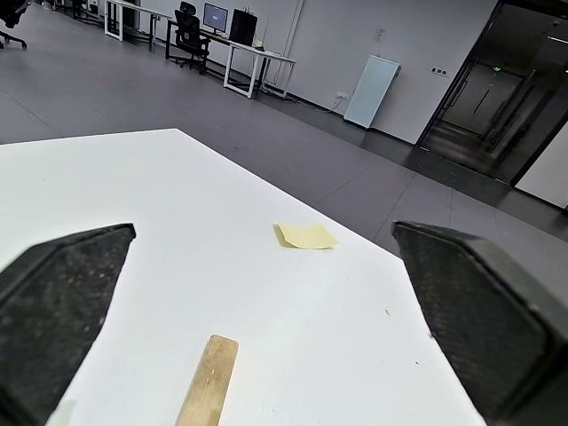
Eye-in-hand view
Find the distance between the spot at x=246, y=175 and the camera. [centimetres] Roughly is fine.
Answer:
51 centimetres
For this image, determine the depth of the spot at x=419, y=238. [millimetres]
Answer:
81 millimetres
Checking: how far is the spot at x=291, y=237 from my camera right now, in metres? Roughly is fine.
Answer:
0.38 metres
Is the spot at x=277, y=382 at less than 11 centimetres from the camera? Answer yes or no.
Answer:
No
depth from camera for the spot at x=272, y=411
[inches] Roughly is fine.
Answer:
8 inches
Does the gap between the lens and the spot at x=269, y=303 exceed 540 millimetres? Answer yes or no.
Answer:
No
